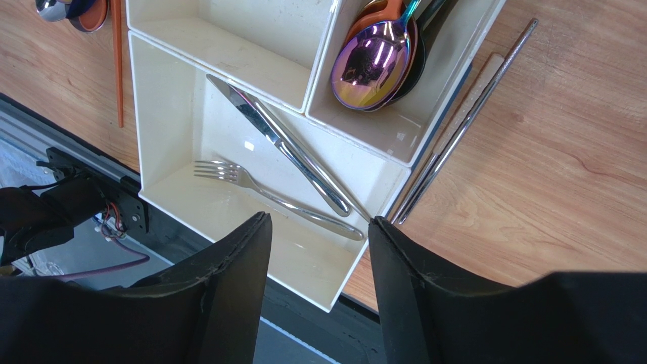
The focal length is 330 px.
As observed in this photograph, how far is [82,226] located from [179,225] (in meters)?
0.266

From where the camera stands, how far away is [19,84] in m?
0.469

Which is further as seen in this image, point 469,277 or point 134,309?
point 469,277

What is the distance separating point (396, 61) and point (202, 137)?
0.804ft

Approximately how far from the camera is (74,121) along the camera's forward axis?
456mm

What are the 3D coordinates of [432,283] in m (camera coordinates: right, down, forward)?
(0.024, 0.022, 0.069)

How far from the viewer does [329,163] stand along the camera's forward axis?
0.998 ft

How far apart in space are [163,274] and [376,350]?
397 millimetres

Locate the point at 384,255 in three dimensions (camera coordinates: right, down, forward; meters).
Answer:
(0.022, 0.025, 0.108)

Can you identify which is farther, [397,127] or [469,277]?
[397,127]

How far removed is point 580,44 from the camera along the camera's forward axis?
7.55 inches

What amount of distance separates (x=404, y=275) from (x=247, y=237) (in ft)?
0.175

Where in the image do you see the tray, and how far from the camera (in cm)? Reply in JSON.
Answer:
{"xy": [182, 114], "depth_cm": 32.7}

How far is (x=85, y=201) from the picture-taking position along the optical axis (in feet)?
1.524

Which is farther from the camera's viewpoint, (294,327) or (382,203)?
(294,327)

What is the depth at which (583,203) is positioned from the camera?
233mm

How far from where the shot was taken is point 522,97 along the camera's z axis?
0.217m

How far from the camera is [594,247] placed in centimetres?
24.4
